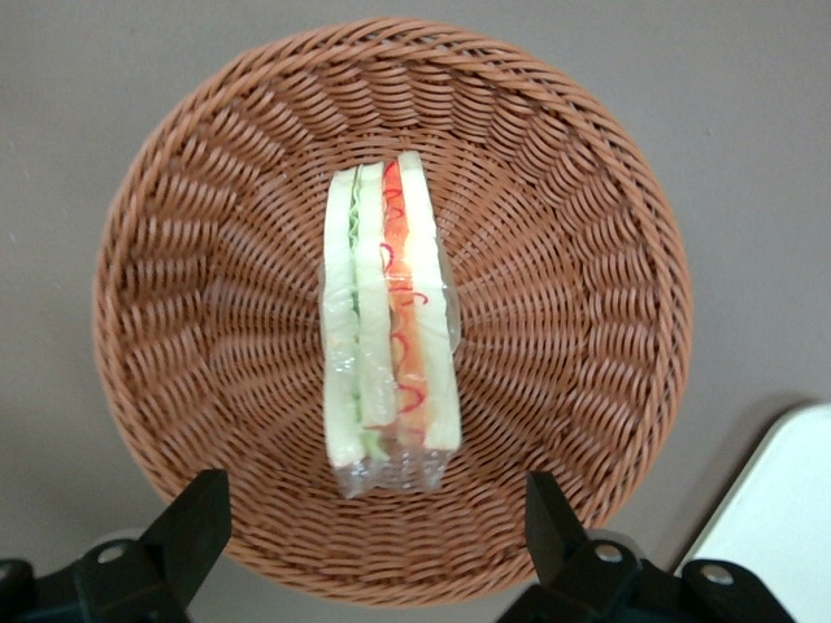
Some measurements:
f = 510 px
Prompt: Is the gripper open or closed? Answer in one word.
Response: Open

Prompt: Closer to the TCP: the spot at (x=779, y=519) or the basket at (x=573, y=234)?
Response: basket

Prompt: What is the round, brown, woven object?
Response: It is a wicker basket.

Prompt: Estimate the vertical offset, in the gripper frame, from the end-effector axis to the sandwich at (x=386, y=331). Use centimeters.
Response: 4.2 up

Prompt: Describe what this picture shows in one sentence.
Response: A clear-wrapped sandwich lies in a round brown wicker basket on a grey surface, with two black gripper fingers at the bottom and part of a white object at the lower right.

